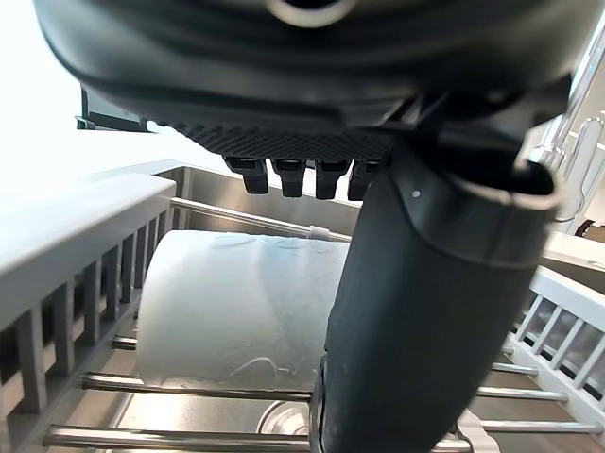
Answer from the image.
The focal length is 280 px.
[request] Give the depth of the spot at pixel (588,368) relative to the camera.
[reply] 20.5 cm
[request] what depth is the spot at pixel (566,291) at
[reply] 23.6 cm
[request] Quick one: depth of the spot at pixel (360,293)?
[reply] 5.9 cm
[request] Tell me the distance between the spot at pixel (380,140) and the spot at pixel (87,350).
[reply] 15.3 cm
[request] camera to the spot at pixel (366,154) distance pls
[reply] 7.2 cm
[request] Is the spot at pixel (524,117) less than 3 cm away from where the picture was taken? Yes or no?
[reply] No
